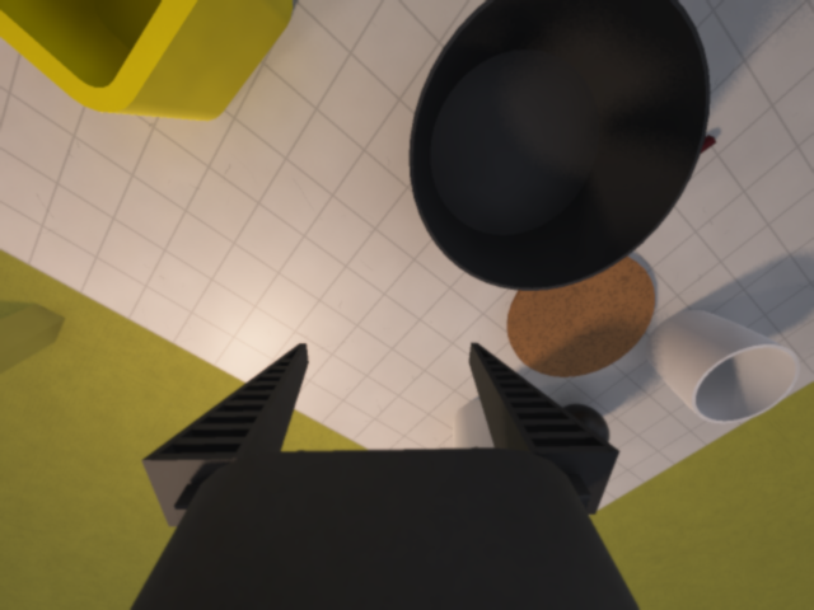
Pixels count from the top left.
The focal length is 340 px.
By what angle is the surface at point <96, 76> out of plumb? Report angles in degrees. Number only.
0
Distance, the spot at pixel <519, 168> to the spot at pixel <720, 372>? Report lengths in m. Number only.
0.214
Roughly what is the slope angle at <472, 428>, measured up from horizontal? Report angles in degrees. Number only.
83
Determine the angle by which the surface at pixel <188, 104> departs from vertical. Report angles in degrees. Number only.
0
